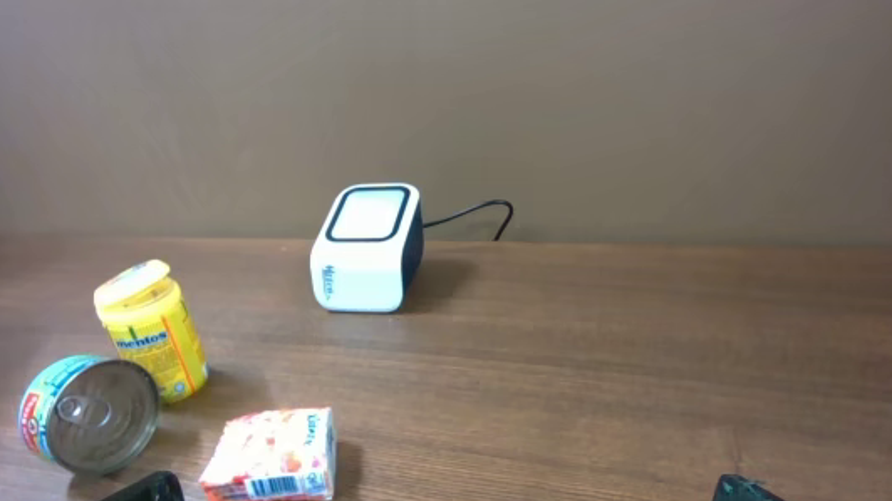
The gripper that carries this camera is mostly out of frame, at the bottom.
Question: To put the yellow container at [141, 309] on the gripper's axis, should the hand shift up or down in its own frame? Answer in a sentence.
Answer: For pointing at the yellow container at [141, 309], the required vertical shift in the gripper's own frame is down.

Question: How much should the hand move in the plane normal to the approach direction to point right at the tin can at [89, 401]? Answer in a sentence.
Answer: Aligning the claw with the tin can at [89, 401] in the gripper's frame takes 22.5 cm left and 12.6 cm down.

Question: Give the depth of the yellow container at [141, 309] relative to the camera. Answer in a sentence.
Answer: The yellow container at [141, 309] lies at roughly 38.2 cm from the camera.

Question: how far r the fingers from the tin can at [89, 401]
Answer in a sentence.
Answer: Measured from the fingertips, the tin can at [89, 401] is 33.1 cm away.

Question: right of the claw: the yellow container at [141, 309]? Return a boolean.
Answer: false

